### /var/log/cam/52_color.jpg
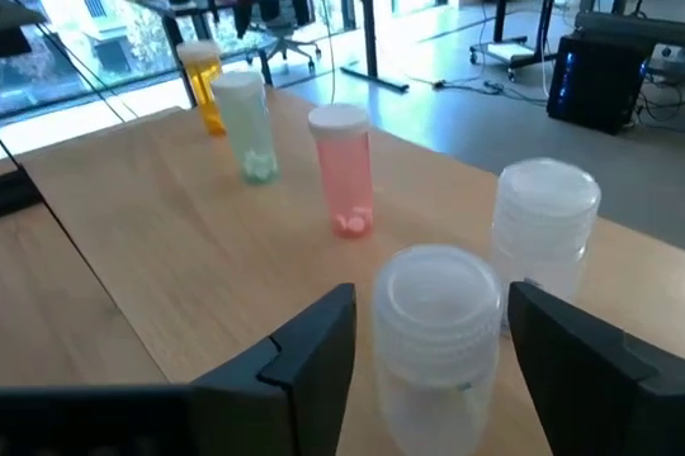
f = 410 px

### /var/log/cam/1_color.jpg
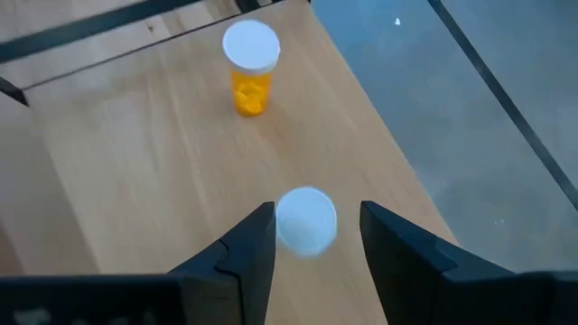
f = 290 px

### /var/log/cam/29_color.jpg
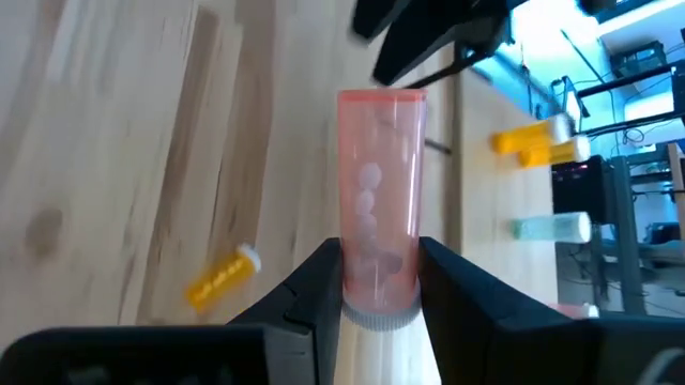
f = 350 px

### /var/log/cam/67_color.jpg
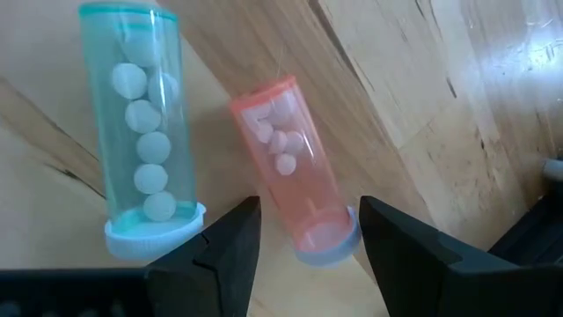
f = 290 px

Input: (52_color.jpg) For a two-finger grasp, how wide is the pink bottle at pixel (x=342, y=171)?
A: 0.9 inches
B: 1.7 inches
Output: A: 0.9 inches
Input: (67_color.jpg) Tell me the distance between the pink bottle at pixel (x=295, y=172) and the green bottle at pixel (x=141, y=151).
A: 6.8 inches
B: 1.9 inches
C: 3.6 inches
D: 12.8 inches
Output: B: 1.9 inches
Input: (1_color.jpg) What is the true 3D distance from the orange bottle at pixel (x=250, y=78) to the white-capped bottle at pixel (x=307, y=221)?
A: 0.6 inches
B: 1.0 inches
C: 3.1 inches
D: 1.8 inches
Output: C: 3.1 inches
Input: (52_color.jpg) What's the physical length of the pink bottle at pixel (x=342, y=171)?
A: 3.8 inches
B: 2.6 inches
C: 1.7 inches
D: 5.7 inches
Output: B: 2.6 inches
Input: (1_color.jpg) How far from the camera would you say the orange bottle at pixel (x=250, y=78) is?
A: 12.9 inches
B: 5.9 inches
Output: B: 5.9 inches
